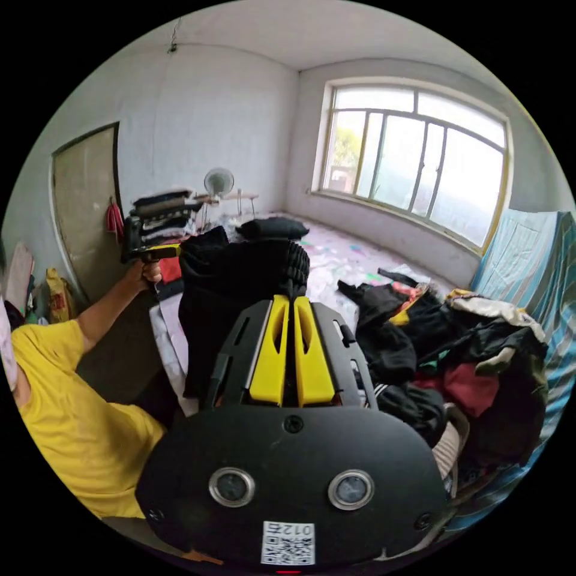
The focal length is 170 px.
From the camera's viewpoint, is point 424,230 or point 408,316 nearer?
point 408,316

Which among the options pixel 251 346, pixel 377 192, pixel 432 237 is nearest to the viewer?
pixel 251 346

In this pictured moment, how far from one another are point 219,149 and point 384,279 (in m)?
2.421

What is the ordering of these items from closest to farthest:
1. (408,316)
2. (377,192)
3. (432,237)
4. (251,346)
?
(251,346) → (408,316) → (432,237) → (377,192)

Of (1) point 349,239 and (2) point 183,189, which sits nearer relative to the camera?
(2) point 183,189

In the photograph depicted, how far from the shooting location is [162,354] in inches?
20.38

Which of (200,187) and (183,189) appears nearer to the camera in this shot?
(183,189)

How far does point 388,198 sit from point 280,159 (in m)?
1.781

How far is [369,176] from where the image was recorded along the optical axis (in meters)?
1.831

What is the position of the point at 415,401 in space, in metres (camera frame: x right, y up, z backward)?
(0.344, -0.292, -0.318)

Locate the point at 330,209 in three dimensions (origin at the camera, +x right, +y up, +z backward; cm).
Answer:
(62.7, 122.6, -227.0)

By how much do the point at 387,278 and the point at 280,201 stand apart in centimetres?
231.4

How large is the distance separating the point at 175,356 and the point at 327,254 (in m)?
1.338

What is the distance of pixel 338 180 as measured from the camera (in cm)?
217.5

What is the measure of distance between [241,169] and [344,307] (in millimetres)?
2323

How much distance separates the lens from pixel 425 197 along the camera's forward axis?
1444 millimetres

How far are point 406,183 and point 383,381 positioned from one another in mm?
2300

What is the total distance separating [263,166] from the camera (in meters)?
2.138

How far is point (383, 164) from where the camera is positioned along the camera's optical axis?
1.620 meters

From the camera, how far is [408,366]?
0.429 meters

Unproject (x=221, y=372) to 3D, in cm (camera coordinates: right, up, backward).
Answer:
(-2.8, -3.4, -6.4)

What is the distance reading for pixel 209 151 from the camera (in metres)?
1.521

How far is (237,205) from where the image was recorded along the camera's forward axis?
195.3 cm
